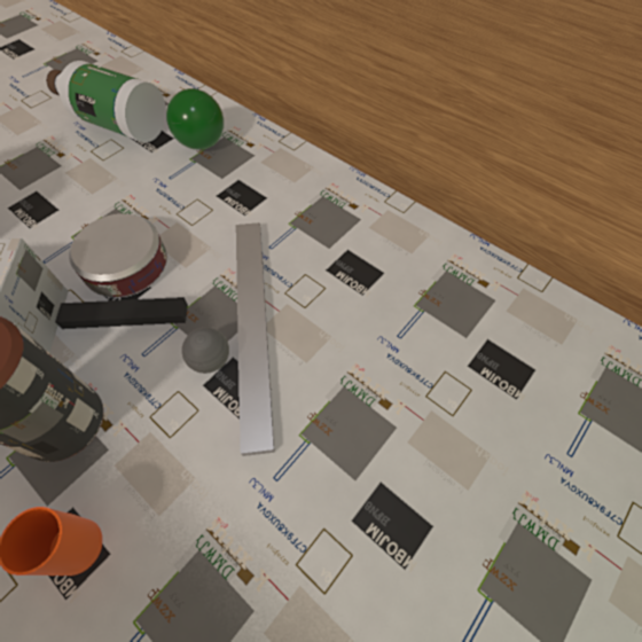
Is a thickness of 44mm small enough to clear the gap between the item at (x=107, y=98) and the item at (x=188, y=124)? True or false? false
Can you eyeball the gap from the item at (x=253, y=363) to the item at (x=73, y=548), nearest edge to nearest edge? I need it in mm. 112mm
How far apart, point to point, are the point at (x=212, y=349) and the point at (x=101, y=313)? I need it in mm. 126mm
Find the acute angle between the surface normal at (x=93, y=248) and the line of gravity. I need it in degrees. 0 degrees
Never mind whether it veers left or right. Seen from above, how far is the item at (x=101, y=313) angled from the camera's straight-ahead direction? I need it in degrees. 87 degrees
